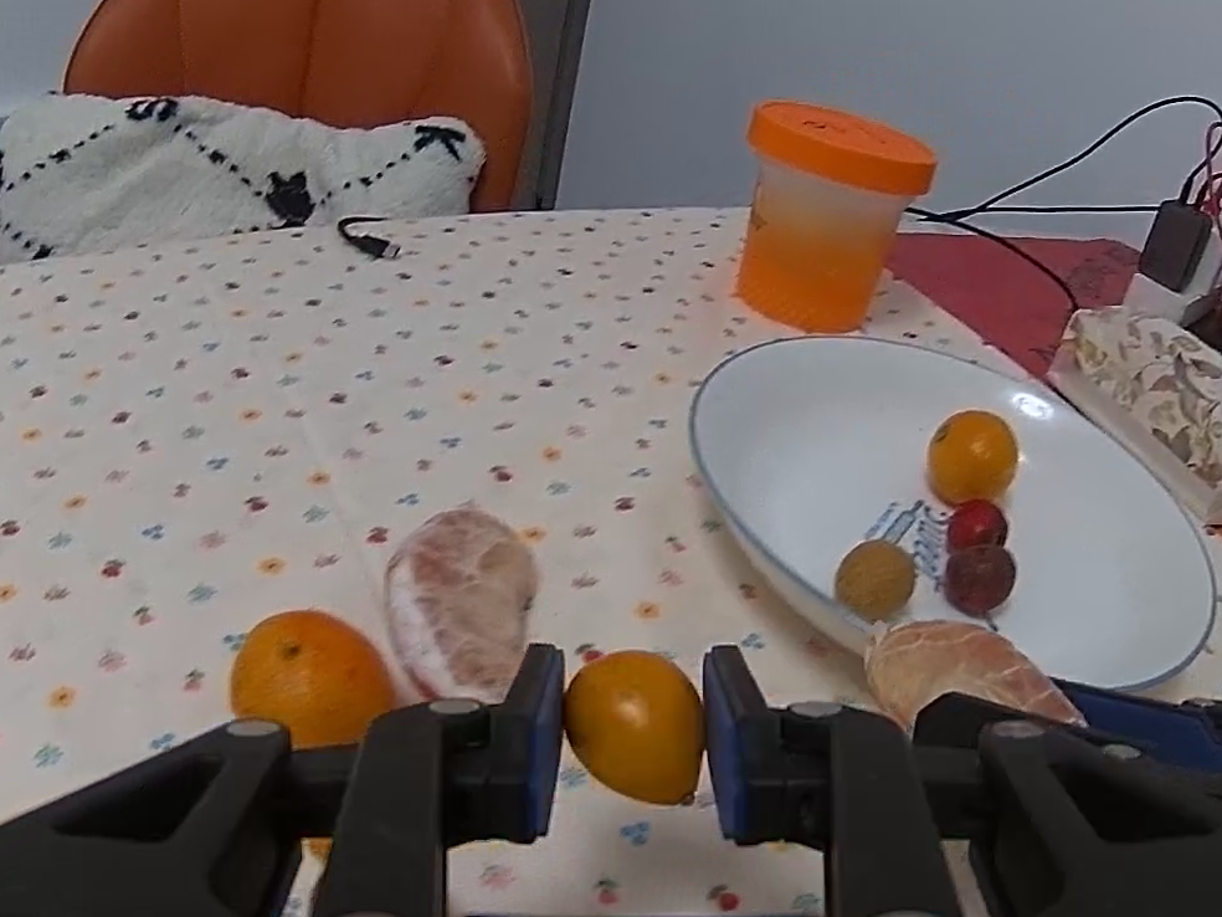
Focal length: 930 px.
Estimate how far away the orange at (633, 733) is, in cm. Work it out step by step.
True size ≈ 2.3 cm
Opposite edges: (633, 650), (633, 798)
Size in pixels = 798 − 650 = 148 px
Depth = focal length × true size / size in pixels = 930 × 2.3 / 148 = 14.5 cm
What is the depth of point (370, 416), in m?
0.35
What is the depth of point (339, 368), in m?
0.38
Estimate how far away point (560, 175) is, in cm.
196.3
